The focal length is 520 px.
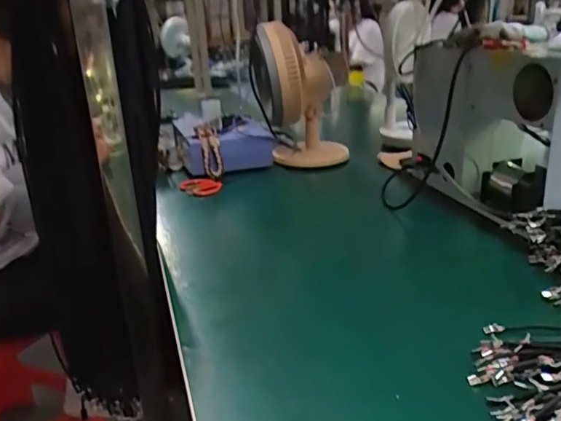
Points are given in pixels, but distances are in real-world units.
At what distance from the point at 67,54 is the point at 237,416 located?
457mm

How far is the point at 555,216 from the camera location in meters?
0.689

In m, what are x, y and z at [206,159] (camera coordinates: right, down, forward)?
(-0.161, -0.110, 1.134)

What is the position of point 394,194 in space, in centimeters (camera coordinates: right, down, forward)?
(22.6, -3.3, 101.4)

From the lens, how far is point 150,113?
0.885 m

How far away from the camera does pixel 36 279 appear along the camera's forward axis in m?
1.047

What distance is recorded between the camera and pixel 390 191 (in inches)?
39.85

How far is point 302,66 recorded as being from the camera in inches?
46.42

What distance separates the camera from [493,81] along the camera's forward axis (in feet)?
2.646

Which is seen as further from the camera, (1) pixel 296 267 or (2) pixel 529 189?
(1) pixel 296 267

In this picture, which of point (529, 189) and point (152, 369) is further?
point (152, 369)

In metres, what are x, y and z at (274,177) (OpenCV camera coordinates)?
(-0.012, -0.074, 1.161)

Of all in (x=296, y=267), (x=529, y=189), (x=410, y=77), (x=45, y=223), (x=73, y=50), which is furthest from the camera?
(x=296, y=267)

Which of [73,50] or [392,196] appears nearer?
[73,50]

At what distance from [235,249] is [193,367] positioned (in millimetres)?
540

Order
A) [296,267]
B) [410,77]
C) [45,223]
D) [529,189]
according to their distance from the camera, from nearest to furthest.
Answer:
[529,189]
[45,223]
[410,77]
[296,267]

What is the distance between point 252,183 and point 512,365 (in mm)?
729

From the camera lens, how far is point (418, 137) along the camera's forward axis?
1066 millimetres

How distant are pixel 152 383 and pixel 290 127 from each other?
2.338 feet

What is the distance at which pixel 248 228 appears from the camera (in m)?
1.106

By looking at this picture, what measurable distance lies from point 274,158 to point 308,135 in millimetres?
114

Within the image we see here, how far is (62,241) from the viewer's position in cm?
98.4

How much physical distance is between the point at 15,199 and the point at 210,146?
383 millimetres
